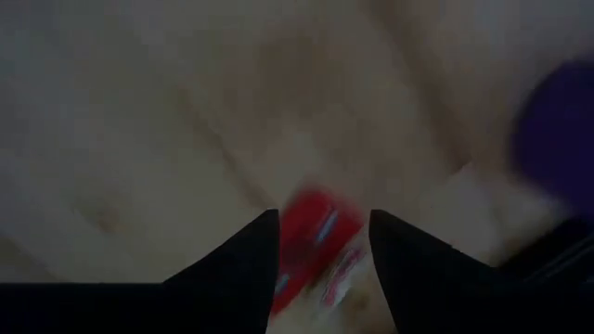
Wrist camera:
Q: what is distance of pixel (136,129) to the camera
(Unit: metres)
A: 0.171 metres.
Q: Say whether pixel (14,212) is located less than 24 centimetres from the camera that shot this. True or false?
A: True.
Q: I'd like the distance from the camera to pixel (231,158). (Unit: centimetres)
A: 18.8 centimetres.
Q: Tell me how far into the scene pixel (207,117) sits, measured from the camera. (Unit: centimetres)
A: 17.7 centimetres.
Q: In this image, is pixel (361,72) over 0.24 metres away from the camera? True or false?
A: False.
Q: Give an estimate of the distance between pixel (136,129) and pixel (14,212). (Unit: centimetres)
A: 8.6 centimetres.
